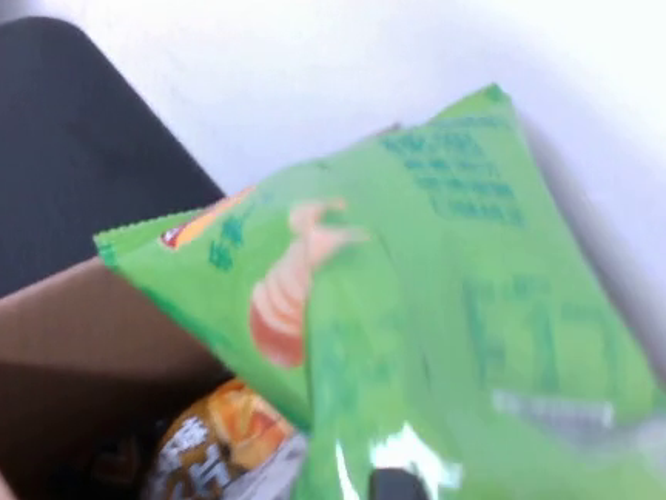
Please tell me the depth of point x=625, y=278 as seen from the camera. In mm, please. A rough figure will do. 352 mm
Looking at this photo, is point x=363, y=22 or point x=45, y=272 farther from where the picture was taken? point x=45, y=272
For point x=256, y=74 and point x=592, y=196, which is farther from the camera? point x=256, y=74
